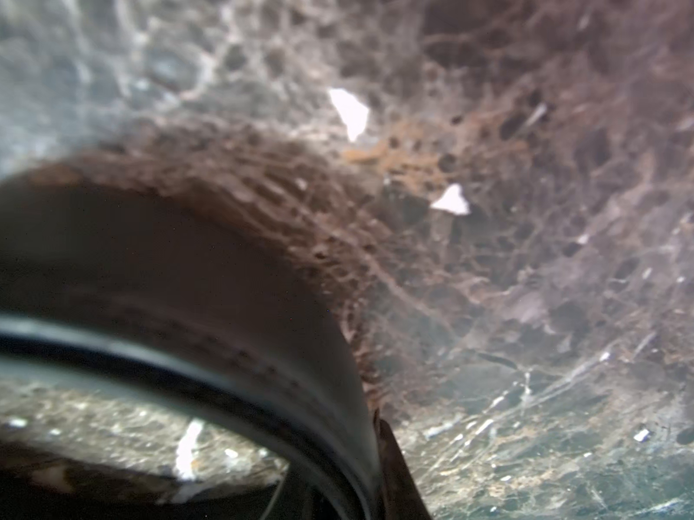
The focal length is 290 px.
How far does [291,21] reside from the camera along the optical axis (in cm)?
4.8

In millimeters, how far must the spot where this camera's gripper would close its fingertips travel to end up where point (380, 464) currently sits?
25

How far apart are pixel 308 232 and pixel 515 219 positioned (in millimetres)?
49

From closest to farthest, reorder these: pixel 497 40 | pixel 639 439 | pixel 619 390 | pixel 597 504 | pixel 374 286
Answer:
1. pixel 497 40
2. pixel 374 286
3. pixel 619 390
4. pixel 639 439
5. pixel 597 504

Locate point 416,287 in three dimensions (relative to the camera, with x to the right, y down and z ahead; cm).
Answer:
(1.8, 0.7, 7.5)

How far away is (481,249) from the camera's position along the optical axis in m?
0.073

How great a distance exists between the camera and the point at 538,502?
0.487 feet

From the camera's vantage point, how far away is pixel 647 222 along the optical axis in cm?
7.7

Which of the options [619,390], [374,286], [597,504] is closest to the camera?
[374,286]

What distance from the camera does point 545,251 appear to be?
0.076 m

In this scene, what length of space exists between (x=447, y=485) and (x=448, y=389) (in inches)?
2.41

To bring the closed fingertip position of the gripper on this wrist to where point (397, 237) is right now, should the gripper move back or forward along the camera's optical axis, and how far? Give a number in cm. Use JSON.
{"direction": "back", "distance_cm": 2.6}

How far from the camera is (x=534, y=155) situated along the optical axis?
0.064 meters

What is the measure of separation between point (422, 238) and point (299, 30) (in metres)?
0.045

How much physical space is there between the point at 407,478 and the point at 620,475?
0.155m

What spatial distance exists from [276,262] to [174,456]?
7.5 cm

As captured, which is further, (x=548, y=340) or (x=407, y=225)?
(x=548, y=340)

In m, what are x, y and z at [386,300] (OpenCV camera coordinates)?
(0.010, 0.010, 0.076)

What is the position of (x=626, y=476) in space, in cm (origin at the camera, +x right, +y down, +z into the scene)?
(14.3, 10.3, 14.9)

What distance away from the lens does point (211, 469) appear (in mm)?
97

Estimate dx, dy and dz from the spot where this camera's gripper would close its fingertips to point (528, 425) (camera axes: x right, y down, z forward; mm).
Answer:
(71, 7, 19)

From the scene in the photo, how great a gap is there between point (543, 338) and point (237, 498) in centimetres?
12.1

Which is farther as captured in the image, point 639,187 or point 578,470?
point 578,470

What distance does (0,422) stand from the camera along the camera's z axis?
7.4cm

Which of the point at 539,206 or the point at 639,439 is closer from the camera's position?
the point at 539,206

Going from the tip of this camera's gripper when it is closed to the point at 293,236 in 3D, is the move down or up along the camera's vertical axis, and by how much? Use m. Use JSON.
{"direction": "up", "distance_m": 0.057}

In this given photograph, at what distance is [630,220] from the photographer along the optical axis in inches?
2.98
